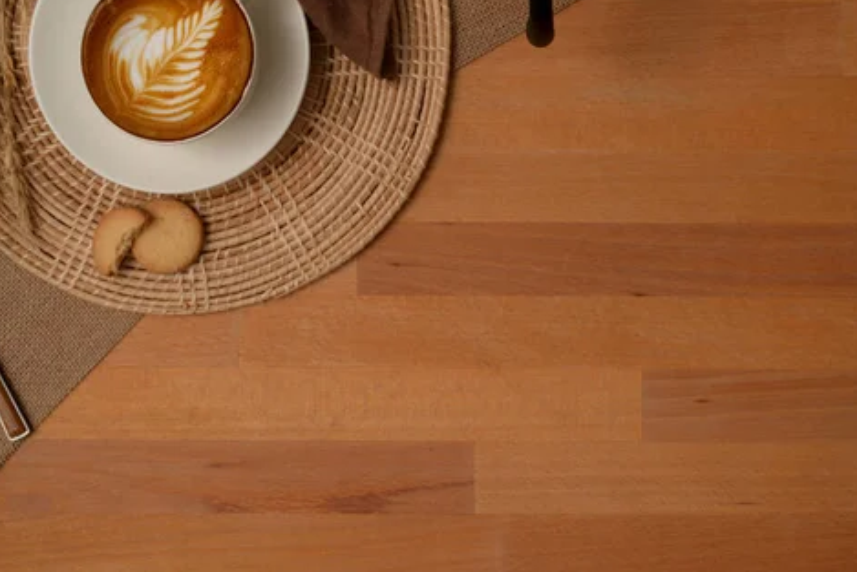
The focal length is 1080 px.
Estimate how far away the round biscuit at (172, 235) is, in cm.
83.3
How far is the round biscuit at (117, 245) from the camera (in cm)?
82.5
